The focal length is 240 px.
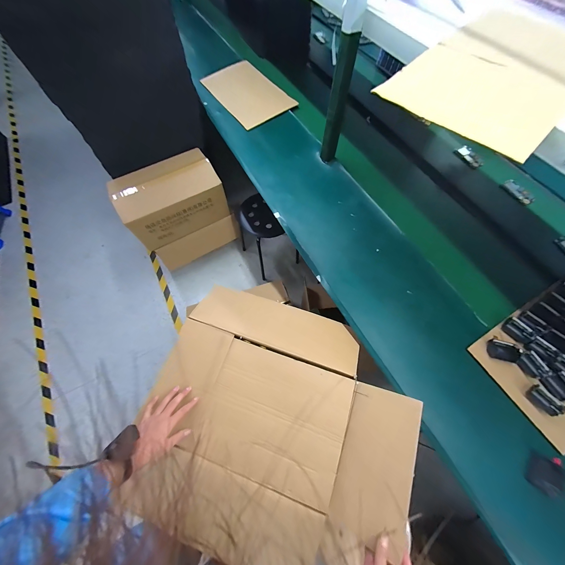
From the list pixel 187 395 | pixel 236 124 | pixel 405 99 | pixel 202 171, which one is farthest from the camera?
pixel 202 171

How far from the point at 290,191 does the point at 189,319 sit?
24.84 inches

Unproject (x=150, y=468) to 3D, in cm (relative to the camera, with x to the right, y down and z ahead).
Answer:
(-30.7, 43.1, 56.8)

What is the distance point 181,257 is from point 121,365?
89.5 centimetres

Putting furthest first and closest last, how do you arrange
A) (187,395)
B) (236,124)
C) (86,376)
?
(86,376)
(236,124)
(187,395)

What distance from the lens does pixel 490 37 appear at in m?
0.551

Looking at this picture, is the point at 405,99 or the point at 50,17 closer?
the point at 405,99

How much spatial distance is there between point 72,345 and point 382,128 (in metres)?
2.245

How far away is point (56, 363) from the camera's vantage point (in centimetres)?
157.5

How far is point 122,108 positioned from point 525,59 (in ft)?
4.825

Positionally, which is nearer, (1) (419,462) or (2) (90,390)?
(1) (419,462)

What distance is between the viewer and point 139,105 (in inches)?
47.11

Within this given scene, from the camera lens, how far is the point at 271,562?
52.9cm

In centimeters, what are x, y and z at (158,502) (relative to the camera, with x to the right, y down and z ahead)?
(-27.7, 49.3, 54.8)

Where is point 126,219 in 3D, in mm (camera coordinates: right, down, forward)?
(-772, -312, 1208)

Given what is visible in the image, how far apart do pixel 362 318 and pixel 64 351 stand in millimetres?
1930

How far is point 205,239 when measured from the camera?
1588 mm

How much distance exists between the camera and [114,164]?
49.73 inches

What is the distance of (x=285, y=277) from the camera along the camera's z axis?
1705mm

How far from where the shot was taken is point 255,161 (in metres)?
1.061

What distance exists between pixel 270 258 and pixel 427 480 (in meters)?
1.427

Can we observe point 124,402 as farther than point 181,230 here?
Yes

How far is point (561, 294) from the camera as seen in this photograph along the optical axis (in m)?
0.777
